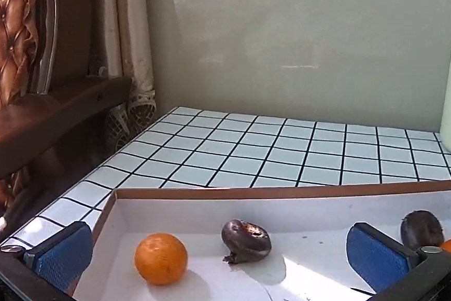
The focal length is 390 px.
Question: Suppose a gust pushed the orange at pixel (x=159, y=255) leftward in the camera's view. Would that bring it nearer to the dark fruit at pixel (x=248, y=241) side to side? Answer in JSON.
Answer: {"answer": "no"}

Question: In a Ken Burns effect going from the orange at pixel (x=159, y=255) to the dark fruit at pixel (x=248, y=241), does the view drift left or right? Answer in JSON.
Answer: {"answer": "right"}

